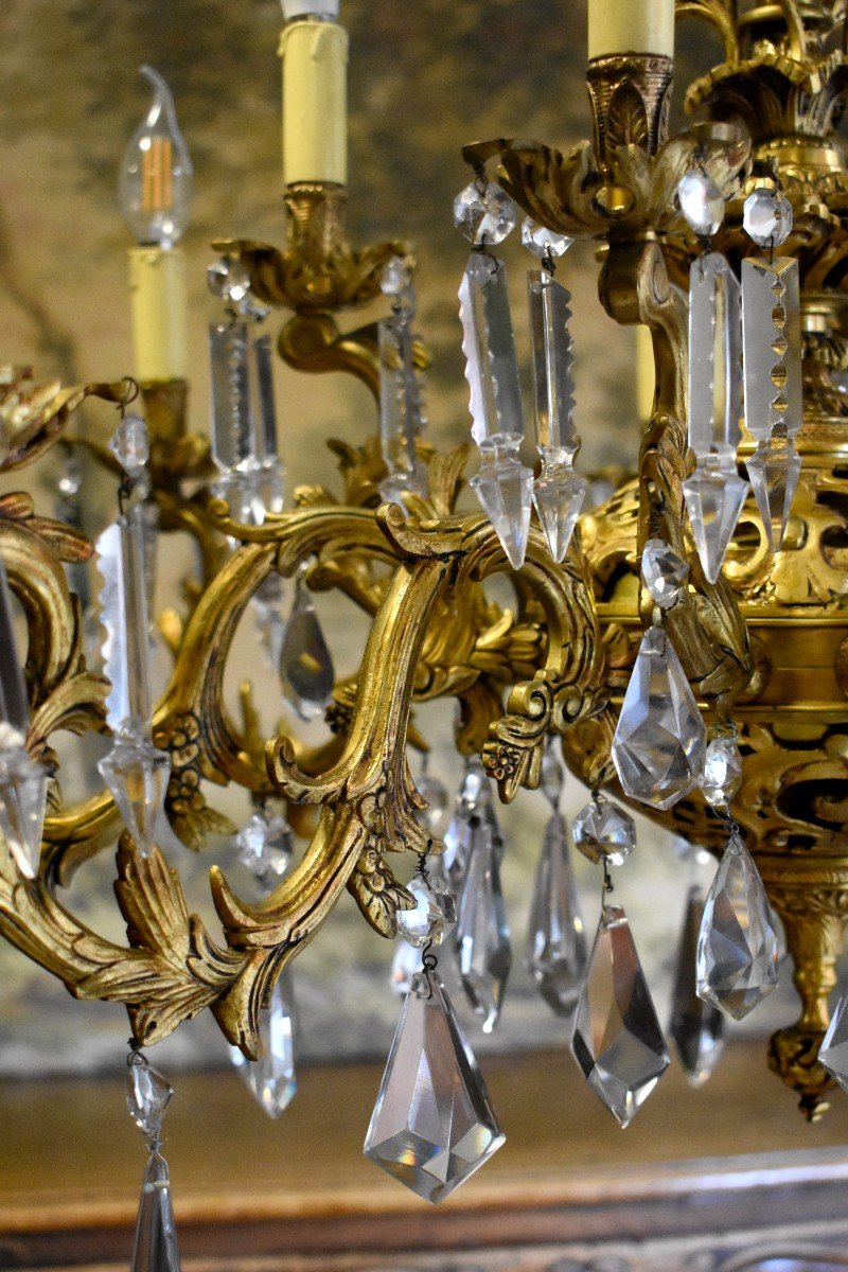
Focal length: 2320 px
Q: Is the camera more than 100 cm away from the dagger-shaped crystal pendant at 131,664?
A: No.
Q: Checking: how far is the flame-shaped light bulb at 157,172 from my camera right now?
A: I'd estimate 1.173 m.
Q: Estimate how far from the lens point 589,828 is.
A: Depth: 0.871 m.
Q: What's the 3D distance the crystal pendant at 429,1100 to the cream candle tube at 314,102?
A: They're about 0.465 m apart.
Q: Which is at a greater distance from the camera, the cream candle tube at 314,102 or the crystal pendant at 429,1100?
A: The cream candle tube is further away.
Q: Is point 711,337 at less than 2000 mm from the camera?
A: Yes.
